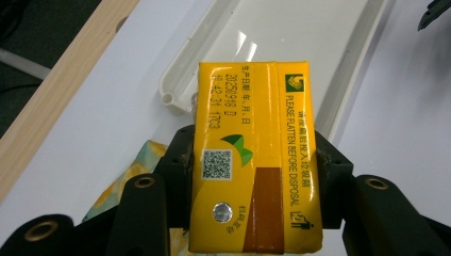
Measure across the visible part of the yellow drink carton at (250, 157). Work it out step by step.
Real size ≈ 4.1 cm
Endpoints: (195, 157), (315, 157)
Size in pixels = 315 − 195 = 120 px
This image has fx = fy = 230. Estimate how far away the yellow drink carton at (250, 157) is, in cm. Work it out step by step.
Depth = focal length × real size / size in pixels = 230 × 4.1 / 120 = 7.9 cm
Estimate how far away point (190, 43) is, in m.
0.299
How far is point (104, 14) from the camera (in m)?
0.404
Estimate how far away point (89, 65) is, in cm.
37.1
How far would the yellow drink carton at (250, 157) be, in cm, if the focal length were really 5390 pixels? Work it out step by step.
Depth = focal length × real size / size in pixels = 5390 × 4.1 / 120 = 184.2 cm
